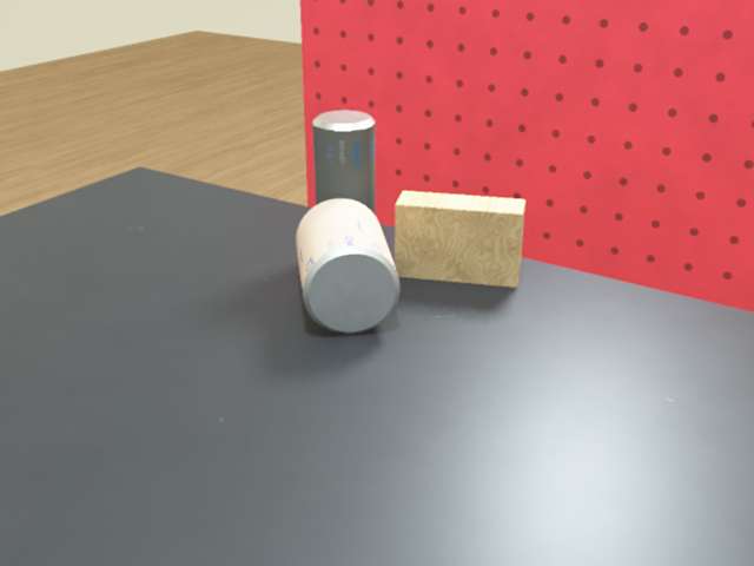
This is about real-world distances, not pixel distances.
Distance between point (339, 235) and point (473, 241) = 0.133 m
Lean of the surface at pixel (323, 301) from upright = 0°
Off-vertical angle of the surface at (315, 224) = 52°
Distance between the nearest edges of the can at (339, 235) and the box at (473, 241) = 0.011 m
